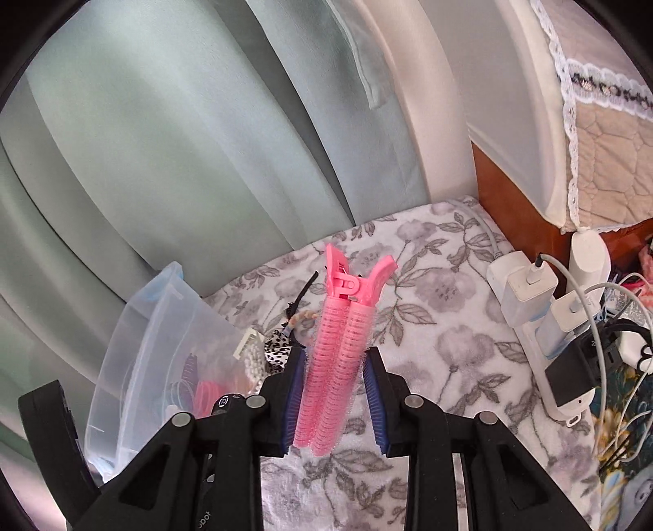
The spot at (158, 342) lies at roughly 226 millimeters from the camera.
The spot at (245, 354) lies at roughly 286 millimeters from the camera.
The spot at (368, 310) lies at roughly 108 millimeters from the camera.
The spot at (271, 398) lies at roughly 83 millimeters from the camera.
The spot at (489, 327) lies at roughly 220 millimeters from the camera.
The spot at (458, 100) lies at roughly 239 millimeters from the camera.
